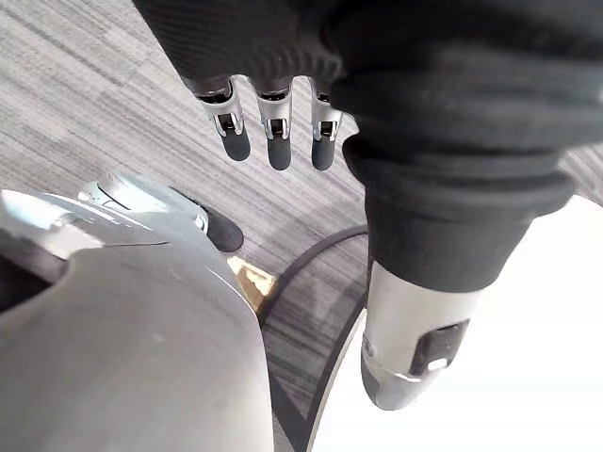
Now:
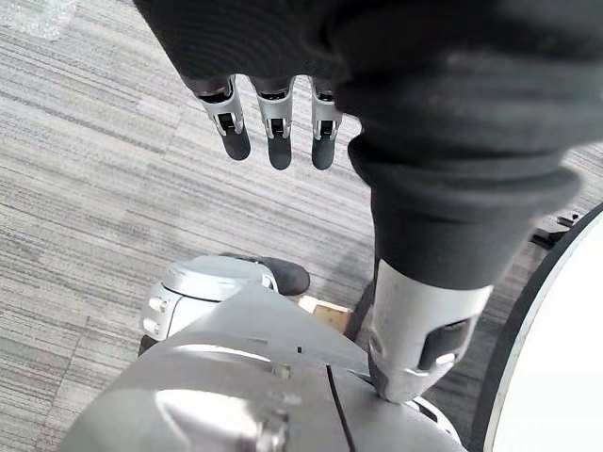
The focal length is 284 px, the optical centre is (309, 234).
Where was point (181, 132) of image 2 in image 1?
[144, 70]
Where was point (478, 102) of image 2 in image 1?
on the gripper
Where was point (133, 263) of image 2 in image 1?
[61, 184]
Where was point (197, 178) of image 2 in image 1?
[150, 118]
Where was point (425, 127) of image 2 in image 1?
on the gripper
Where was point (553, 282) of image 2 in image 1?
hidden
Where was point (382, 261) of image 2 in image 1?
on the gripper
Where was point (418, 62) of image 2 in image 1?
on the gripper
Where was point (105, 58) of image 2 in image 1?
out of view
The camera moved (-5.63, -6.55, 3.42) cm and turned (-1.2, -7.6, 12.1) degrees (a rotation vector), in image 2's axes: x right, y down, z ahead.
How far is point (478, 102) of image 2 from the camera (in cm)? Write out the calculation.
In image 1: it moves with the camera, so can't triangulate
Depth ≈ 4.4 cm
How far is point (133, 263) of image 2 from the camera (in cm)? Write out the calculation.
In image 1: (61, 184)
Lens distortion: small
Without the rotation = (61, 184) rotated by (1.2, 7.6, -12.1) degrees = (115, 227)
Disparity in y = 227 − 263 = -36 px
Pixels from centre = 227 − 234 = -7 px
Depth = (focal length × move down − pixels from centre × move ahead) ÷ disparity = (284 × (-6.55) − (-7) × 3.42) ÷ (-36) = (-1860.2 − (-23.94)) ÷ (-36) = -1836.26 ÷ (-36) = 51.0 cm
